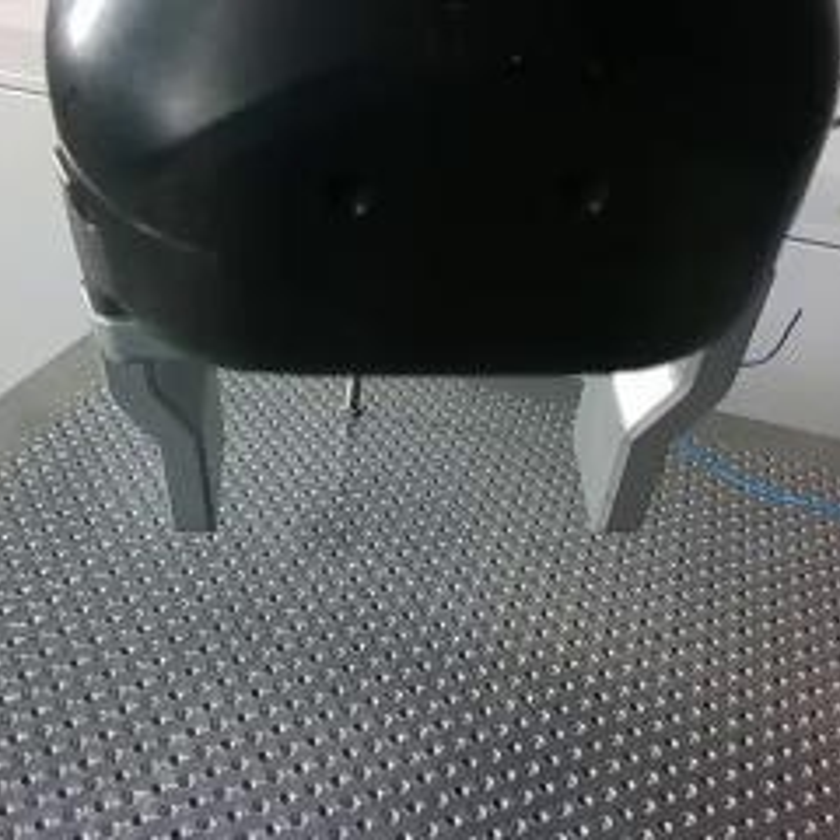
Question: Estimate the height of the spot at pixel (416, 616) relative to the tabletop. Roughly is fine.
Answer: roughly 0 inches

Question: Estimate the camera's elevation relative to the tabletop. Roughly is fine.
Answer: roughly 17 inches

